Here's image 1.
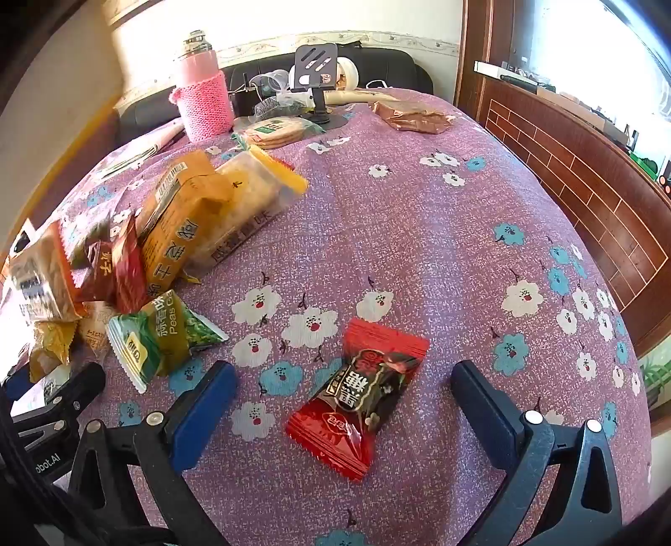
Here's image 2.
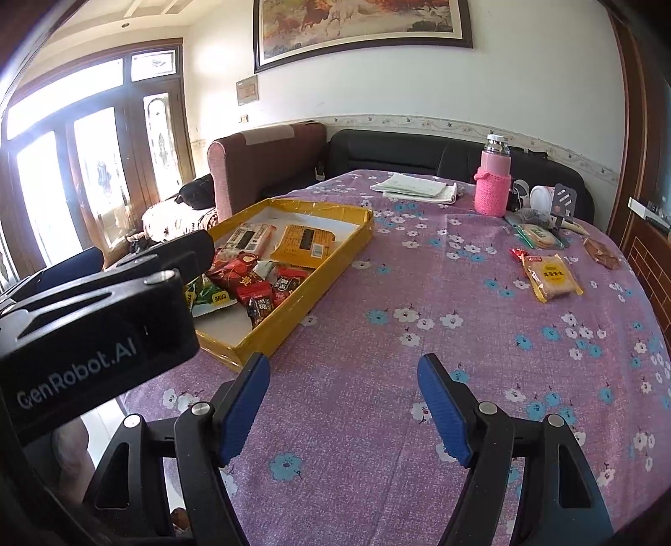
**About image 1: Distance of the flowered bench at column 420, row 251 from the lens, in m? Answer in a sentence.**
Relative to the camera, the flowered bench at column 420, row 251 sits at a depth of 0.147m.

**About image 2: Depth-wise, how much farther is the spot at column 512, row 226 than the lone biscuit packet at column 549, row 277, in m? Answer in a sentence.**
The extra depth of the spot at column 512, row 226 over the lone biscuit packet at column 549, row 277 is 0.171m.

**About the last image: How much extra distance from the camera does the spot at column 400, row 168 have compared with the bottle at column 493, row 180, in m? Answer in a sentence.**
The spot at column 400, row 168 sits deeper in the scene than the bottle at column 493, row 180, by 1.050m.

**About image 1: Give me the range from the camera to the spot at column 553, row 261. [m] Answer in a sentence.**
From where the picture was taken, the spot at column 553, row 261 is about 0.133m away.

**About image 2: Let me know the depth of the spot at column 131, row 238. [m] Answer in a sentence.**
The z-distance from the camera to the spot at column 131, row 238 is 2.215m.

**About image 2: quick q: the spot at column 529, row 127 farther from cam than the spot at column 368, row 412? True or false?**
true

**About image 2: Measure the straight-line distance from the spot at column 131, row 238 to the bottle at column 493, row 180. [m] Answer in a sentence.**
The distance from the spot at column 131, row 238 to the bottle at column 493, row 180 is 3.325m.

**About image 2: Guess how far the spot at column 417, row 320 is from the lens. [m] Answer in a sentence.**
The distance between the lens and the spot at column 417, row 320 is 0.260m.

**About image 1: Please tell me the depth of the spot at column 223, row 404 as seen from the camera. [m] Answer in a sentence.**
Measured from the camera, the spot at column 223, row 404 is 0.092m away.

